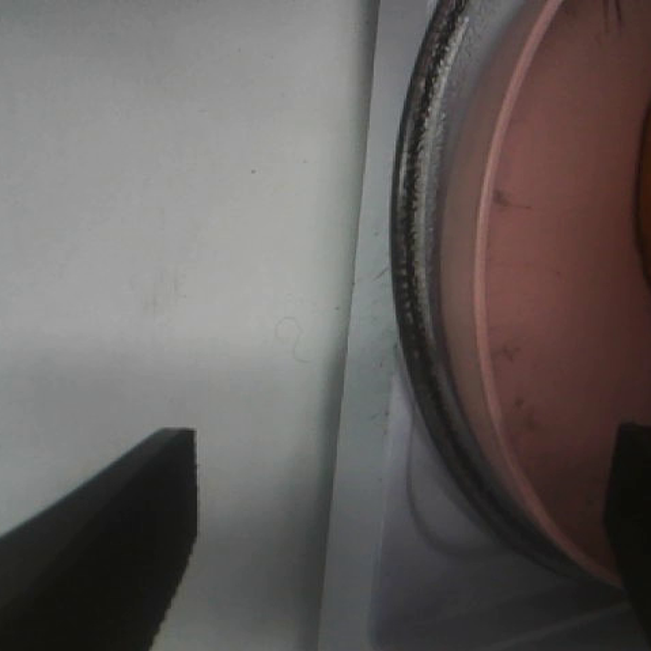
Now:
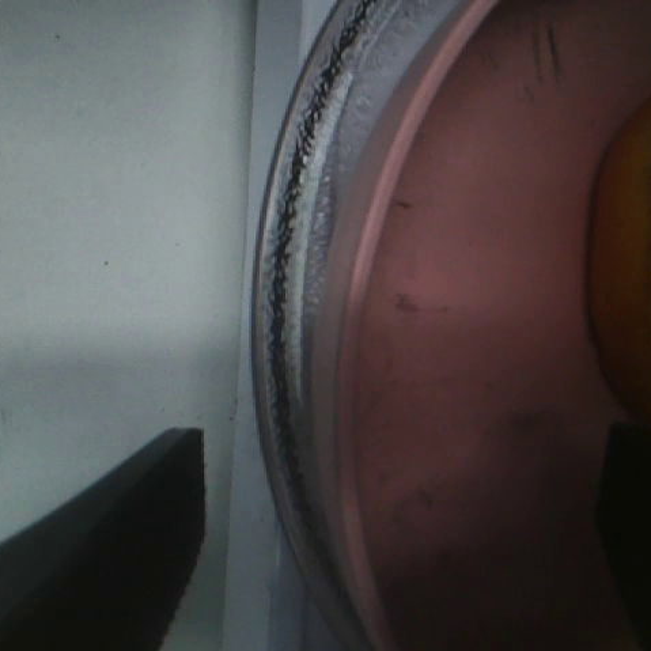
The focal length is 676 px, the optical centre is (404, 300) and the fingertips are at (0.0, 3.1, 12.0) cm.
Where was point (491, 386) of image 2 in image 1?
[560, 274]
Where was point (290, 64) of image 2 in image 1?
out of view
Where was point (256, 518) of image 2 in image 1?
[375, 364]
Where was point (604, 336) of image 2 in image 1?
[649, 239]
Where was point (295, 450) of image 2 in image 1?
[418, 307]
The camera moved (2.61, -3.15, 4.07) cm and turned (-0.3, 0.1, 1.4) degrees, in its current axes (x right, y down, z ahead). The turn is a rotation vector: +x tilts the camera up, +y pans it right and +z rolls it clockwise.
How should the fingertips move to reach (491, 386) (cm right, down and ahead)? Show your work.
Same point in image 1: (560, 274)
Lens distortion: small
With the camera's turn undone = (560, 274) rotated by (0.3, -0.1, -1.4) degrees = (558, 267)
Parallax in y = 267 - 386 = -119 px
Pixels from centre = 267 - 300 = -33 px
Depth = (focal length * move down - pixels from centre * move ahead) / parallax = (676 * (-3.15) - (-33) * 4.07) / (-119) = (-2129.4 - (-134.31)) / (-119) = -1995.09 / (-119) = 16.8 cm
Right of the camera = (x - centre x) * depth / focal length = (491 - 404) * 16.8 / 676 = 2.2 cm
Down from the camera = (y - centre y) * depth / focal length = (386 - 300) * 16.8 / 676 = 2.1 cm
From the fingertips = (right, down, depth) - fingertips = (2.2, 2.1, 16.8) - (0.0, 3.1, 12.0) = (2.2, -1.0, 4.8) cm
If I closed now, would that point be between the fingertips? no
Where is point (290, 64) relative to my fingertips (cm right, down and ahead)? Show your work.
Same point in image 1: out of view, so can't triangulate
Estimated depth ~ 14.4 cm
Right of the camera = (x - centre x) * depth / focal length = (290 - 404) * 14.4 / 676 = -2.4 cm
Down from the camera = (y - centre y) * depth / focal length = (64 - 300) * 14.4 / 676 = -5.0 cm
From the fingertips = (right, down, depth) - fingertips = (-2.4, -5.0, 14.4) - (0.0, 3.1, 12.0) = (-2.4, -8.1, 2.4) cm
If I closed now, would that point be between the fingertips? no
